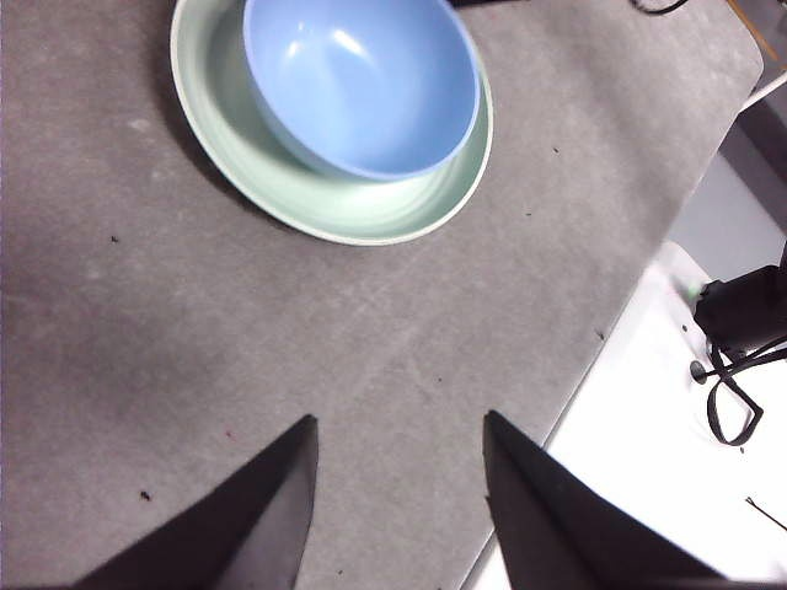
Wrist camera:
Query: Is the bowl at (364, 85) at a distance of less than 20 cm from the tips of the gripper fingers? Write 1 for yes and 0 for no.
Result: 0
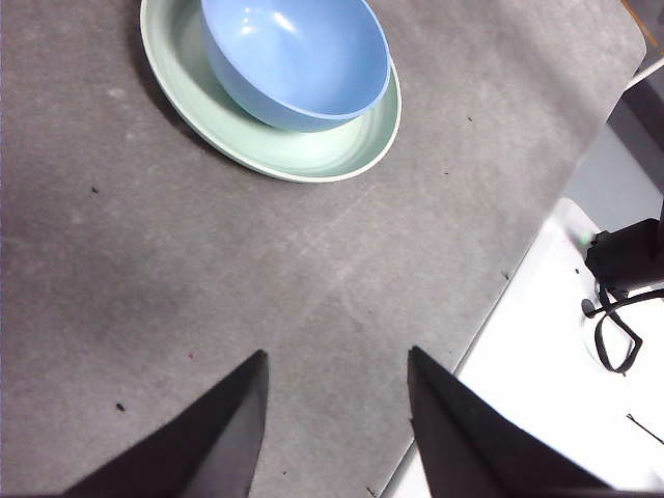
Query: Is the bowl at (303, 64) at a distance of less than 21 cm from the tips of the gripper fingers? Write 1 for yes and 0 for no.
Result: 0
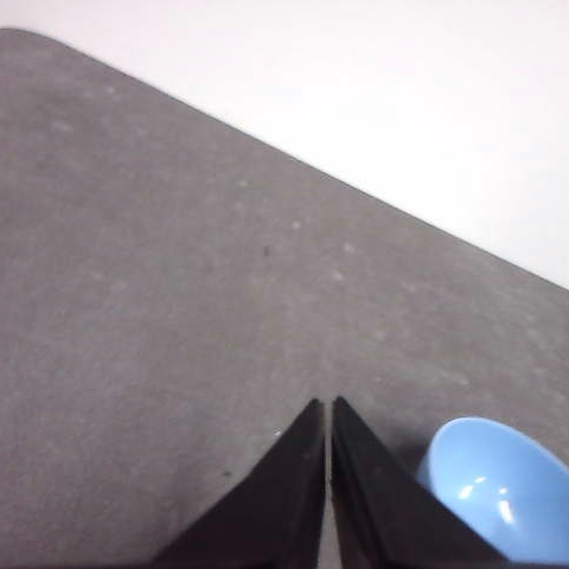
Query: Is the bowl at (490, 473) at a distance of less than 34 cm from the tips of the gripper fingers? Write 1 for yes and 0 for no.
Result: 1
